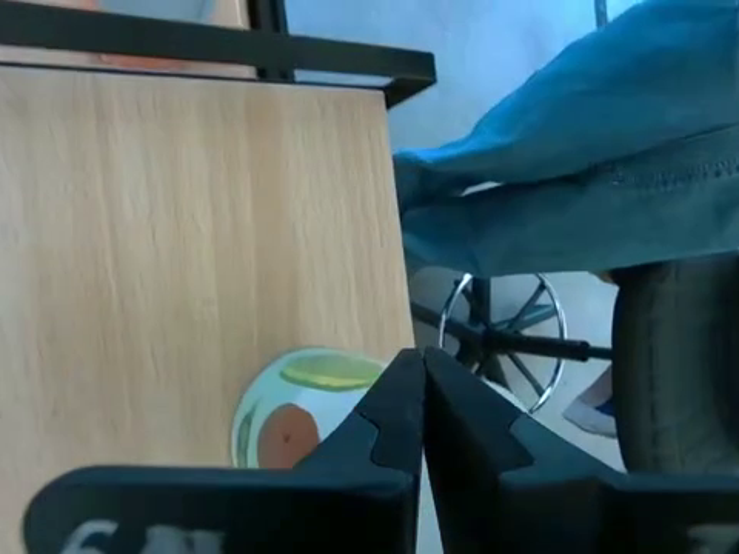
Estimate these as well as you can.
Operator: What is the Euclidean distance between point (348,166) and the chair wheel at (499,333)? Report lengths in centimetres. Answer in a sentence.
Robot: The distance from point (348,166) to the chair wheel at (499,333) is 117.7 centimetres.
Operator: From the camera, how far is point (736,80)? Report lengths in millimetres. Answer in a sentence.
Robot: The estimated depth of point (736,80) from the camera is 545 millimetres.
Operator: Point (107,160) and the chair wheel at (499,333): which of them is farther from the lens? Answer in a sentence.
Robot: In this photo, of point (107,160) and the chair wheel at (499,333), the more distant one is the chair wheel at (499,333).
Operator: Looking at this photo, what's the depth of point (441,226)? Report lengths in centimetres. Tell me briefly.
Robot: Point (441,226) appears at a camera distance of 99.2 centimetres.
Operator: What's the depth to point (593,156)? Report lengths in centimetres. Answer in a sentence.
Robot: From where the picture was taken, point (593,156) is about 69.0 centimetres away.
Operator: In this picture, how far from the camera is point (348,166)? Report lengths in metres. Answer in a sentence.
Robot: Relative to the camera, point (348,166) sits at a depth of 0.200 metres.
